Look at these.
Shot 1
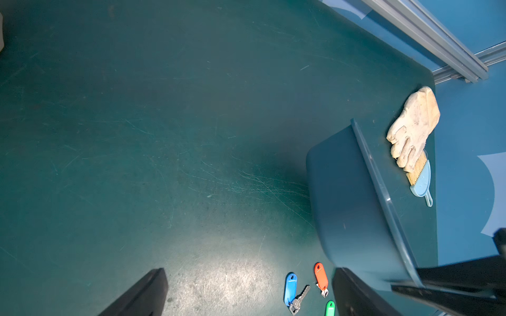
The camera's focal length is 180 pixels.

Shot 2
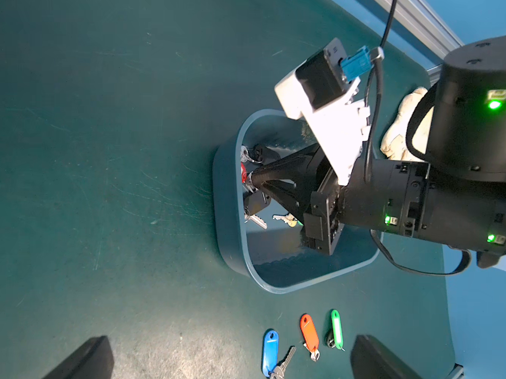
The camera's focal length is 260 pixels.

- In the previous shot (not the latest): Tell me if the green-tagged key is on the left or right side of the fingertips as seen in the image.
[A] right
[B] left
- A
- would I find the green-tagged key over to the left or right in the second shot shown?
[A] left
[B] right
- B
